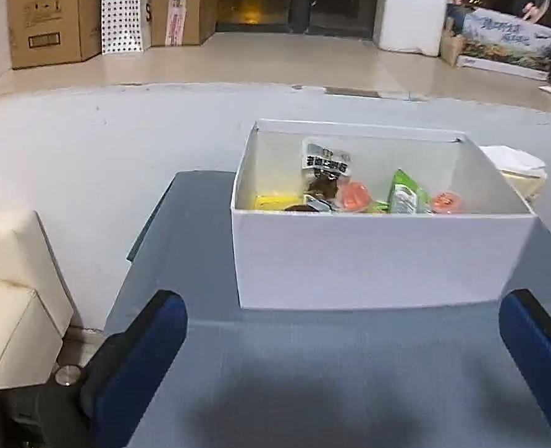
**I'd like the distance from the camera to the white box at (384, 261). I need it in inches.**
13 inches, roughly.

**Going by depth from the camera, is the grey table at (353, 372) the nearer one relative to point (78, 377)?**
No.

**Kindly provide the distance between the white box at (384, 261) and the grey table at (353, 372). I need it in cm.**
It's about 11 centimeters.

